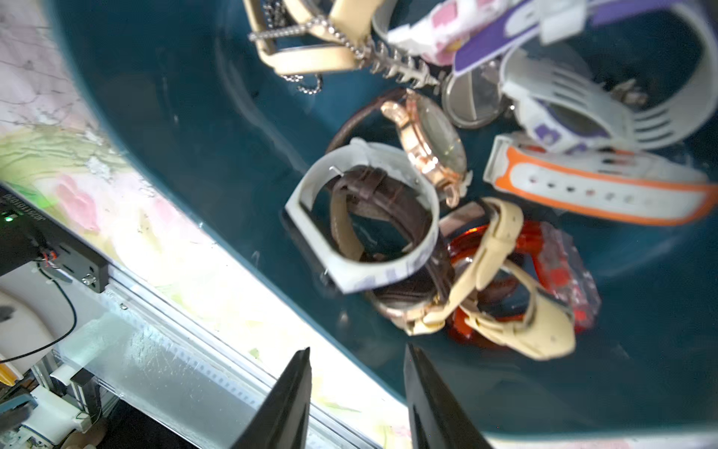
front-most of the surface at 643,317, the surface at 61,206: surface at 643,317
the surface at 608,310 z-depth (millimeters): 119
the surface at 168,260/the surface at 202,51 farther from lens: surface at 168,260
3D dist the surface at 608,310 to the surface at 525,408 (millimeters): 58
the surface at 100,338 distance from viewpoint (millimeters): 443
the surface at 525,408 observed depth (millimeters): 120
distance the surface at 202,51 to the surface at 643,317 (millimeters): 230
